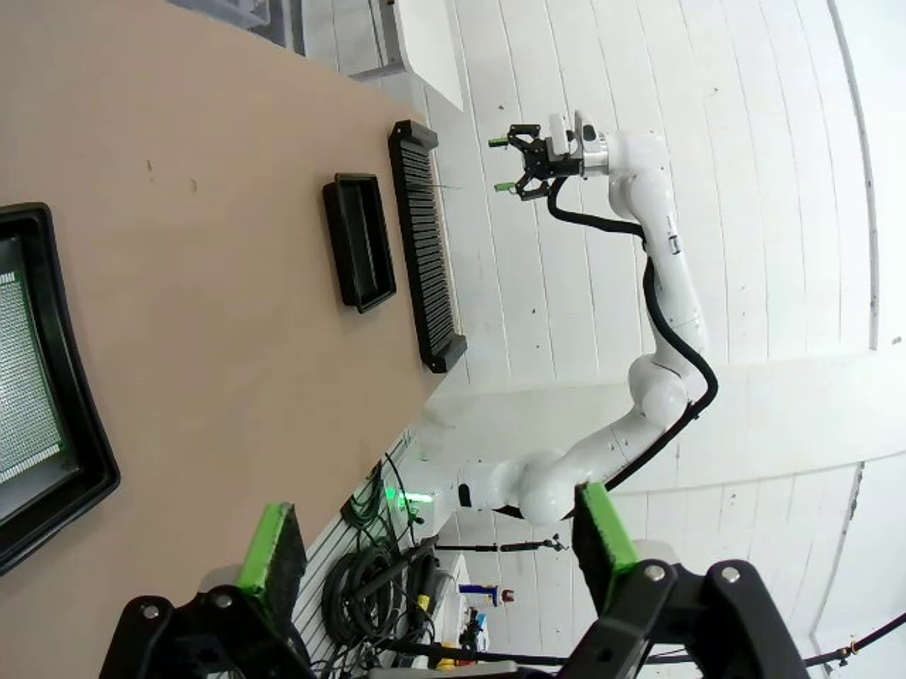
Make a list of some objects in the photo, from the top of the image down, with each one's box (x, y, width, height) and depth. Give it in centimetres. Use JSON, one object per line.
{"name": "black slotted rack", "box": [389, 120, 78, 253], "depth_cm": 92.0}
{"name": "black tray", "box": [323, 174, 73, 139], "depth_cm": 73.1}
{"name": "black tray", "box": [0, 204, 120, 370], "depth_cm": 26.5}
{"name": "coiled black cable", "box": [321, 538, 84, 108], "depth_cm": 82.3}

